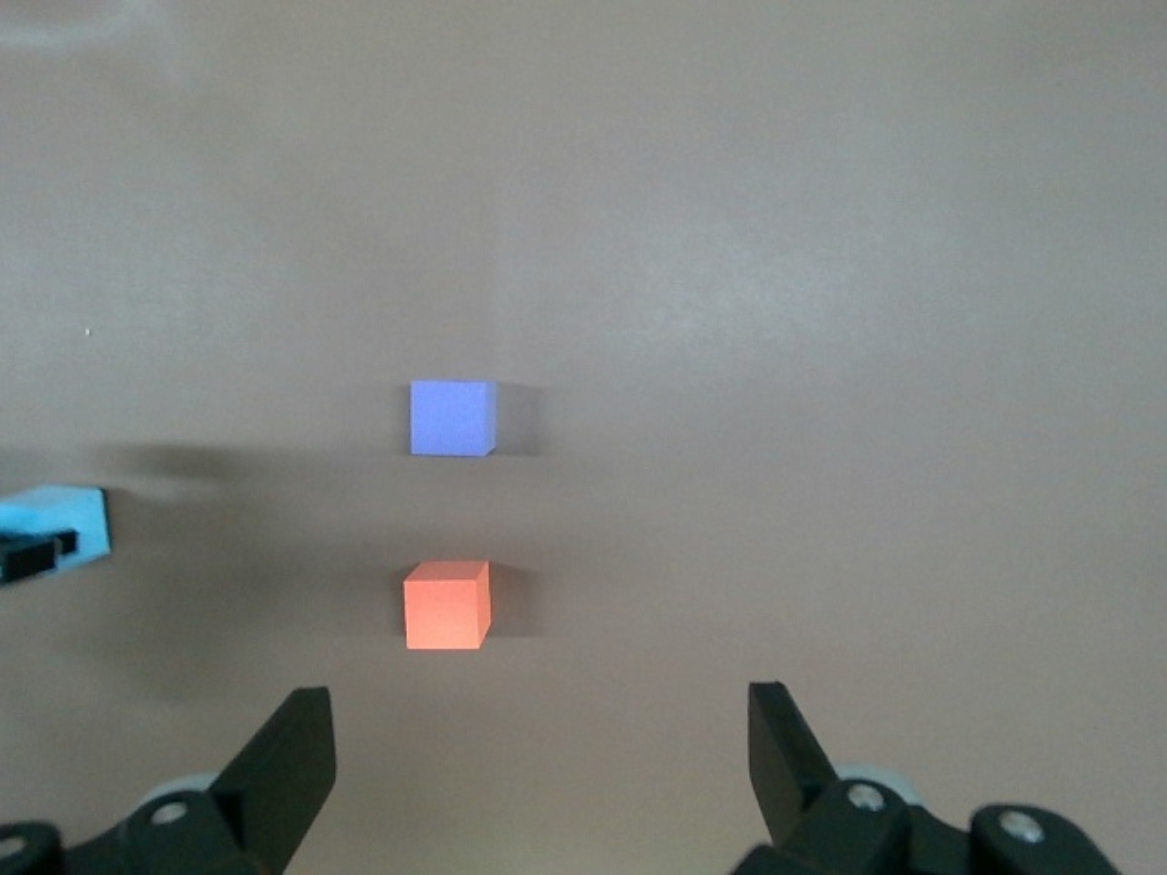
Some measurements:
Tell me if the blue block at (451, 414) is wider than 1 inch.
Answer: Yes
The orange block at (447, 593) is how far from the blue block at (451, 414), in inches?
Answer: 5.9 inches
Guess how far the orange block at (447, 593) is from the lens. [inches]
Answer: 23.3 inches
